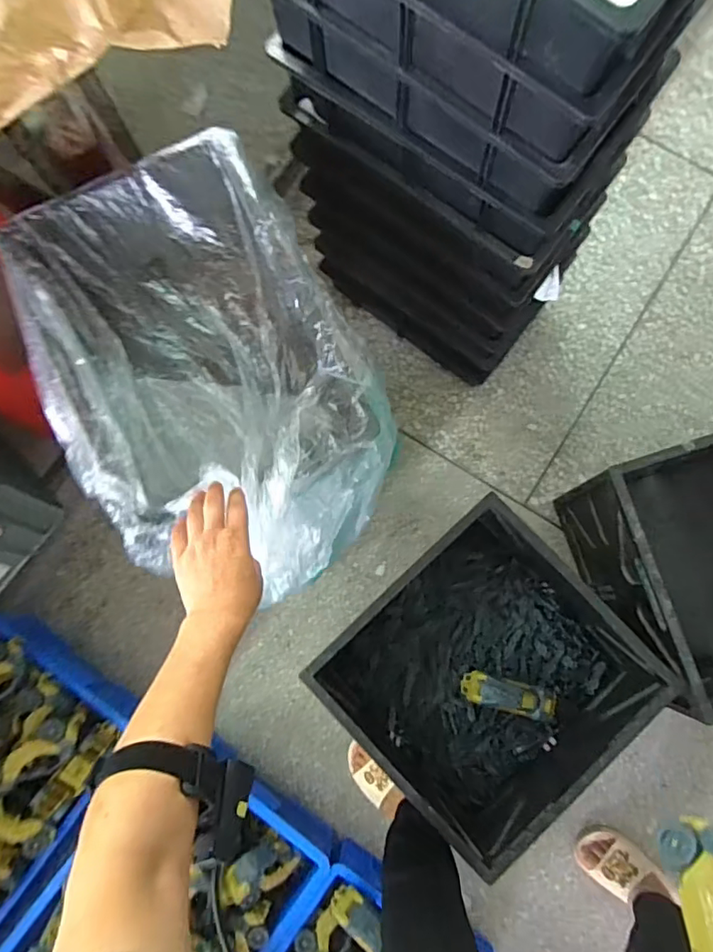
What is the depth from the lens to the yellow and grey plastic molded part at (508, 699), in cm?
97.5
